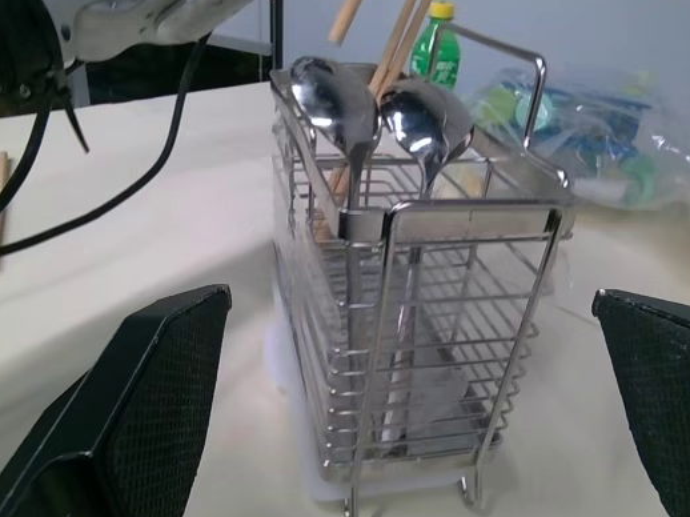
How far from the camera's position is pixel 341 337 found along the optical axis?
0.591ft

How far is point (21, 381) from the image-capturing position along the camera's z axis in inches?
10.85

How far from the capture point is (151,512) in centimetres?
6.5

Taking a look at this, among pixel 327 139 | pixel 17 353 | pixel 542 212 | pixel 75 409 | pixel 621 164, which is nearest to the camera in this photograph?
pixel 75 409

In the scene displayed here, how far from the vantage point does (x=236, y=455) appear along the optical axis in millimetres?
246

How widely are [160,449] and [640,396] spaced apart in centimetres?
7.5

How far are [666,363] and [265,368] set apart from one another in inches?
9.67

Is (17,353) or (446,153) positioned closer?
(446,153)

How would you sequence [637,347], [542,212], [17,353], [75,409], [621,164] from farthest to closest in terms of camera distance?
1. [621,164]
2. [17,353]
3. [542,212]
4. [637,347]
5. [75,409]

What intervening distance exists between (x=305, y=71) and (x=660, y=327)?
169mm

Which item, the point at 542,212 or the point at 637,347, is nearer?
the point at 637,347

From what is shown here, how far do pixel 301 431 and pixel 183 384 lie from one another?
19.7cm

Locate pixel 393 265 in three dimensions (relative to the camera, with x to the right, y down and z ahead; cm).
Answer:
(1.5, 0.2, 16.0)

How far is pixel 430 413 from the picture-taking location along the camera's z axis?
20.9cm

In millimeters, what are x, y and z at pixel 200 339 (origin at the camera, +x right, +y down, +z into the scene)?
(-23, 13, 84)

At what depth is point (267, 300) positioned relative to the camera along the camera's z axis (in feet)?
1.178

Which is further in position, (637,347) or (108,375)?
(637,347)

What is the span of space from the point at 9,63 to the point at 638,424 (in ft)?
0.785

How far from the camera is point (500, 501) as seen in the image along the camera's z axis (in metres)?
0.235

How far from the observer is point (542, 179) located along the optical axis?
0.616ft

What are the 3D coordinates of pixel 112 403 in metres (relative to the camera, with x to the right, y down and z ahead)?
(-0.027, 0.017, 0.060)

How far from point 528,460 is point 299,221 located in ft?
0.529

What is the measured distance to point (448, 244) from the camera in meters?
0.163
